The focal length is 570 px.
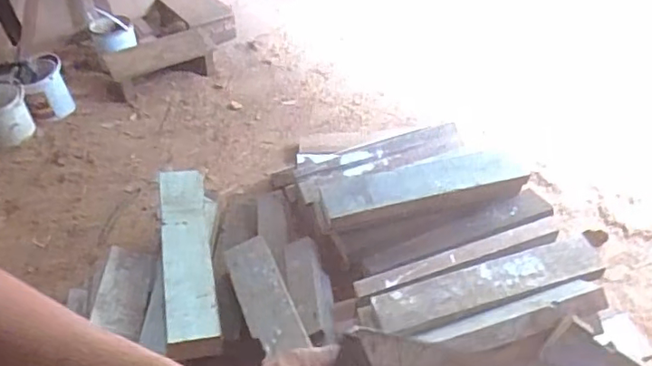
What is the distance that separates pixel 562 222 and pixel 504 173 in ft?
1.263

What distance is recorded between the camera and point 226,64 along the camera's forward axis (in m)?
2.283

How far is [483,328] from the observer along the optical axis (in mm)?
1223

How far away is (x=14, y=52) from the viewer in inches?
83.19

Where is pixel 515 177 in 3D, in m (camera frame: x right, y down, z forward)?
(0.473, -0.015, 1.421)

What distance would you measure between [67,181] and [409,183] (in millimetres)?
1063

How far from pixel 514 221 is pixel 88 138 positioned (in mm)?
1426

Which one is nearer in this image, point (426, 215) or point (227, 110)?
point (426, 215)

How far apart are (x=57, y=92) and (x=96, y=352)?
1769 mm

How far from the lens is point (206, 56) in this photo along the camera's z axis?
2.040 meters

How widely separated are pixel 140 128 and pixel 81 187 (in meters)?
0.345

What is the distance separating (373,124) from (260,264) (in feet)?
2.672

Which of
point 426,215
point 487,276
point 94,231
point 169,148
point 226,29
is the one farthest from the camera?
point 226,29

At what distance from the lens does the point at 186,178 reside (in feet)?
4.870

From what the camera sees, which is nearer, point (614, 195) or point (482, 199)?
point (482, 199)

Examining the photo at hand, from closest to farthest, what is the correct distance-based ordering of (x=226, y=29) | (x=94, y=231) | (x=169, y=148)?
1. (x=94, y=231)
2. (x=169, y=148)
3. (x=226, y=29)

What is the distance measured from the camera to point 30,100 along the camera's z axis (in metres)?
1.922

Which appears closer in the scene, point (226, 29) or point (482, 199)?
point (482, 199)

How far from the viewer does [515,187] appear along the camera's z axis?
1486 mm

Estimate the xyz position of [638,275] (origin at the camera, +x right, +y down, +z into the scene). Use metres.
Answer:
(0.830, 0.246, 1.515)

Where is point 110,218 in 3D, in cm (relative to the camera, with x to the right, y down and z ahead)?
(-63.8, 10.6, 169.2)

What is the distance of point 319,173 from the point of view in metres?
1.602

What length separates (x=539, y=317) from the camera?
119.5 cm
